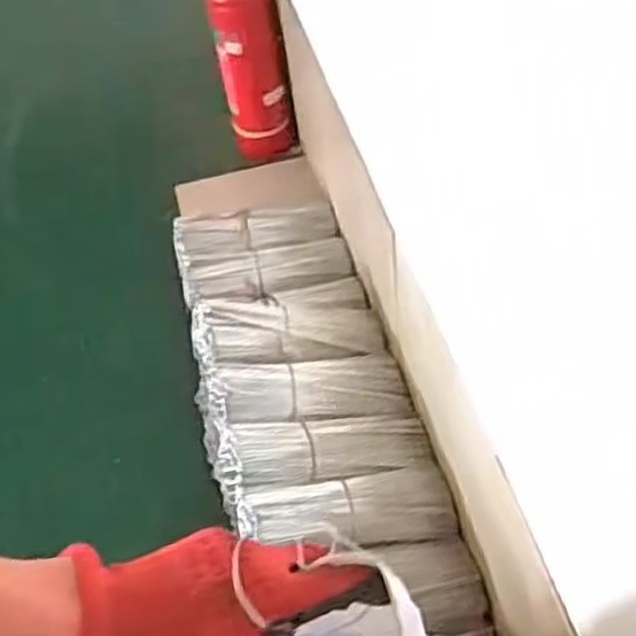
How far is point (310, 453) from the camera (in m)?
1.278
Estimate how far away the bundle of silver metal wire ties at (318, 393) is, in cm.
133.4
